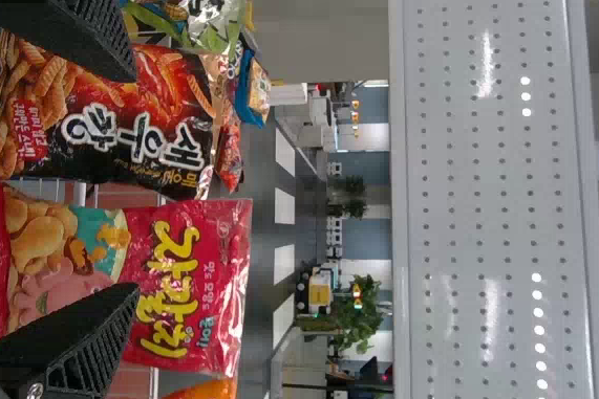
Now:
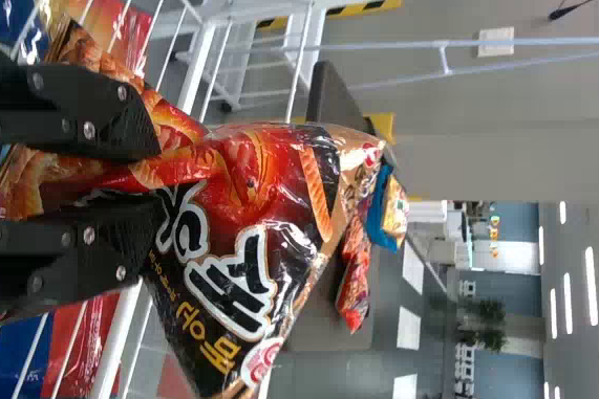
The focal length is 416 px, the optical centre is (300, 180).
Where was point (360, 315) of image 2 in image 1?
[235, 177]
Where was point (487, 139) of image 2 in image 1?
[333, 25]
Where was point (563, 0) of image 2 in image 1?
out of view
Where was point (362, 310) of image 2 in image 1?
[237, 172]
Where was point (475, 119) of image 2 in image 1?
[322, 7]
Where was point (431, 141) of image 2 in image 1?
[287, 28]
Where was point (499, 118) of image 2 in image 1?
[342, 6]
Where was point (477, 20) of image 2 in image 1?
out of view
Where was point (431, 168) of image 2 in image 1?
[290, 53]
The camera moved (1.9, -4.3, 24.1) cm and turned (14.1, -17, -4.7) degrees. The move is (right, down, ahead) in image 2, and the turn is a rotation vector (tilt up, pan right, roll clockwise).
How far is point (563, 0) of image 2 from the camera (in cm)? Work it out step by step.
Match in image 1: out of view, so can't triangulate
Depth ≈ 147.3 cm
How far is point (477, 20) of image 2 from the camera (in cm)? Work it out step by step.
Match in image 1: out of view, so can't triangulate
Depth ≈ 162.0 cm
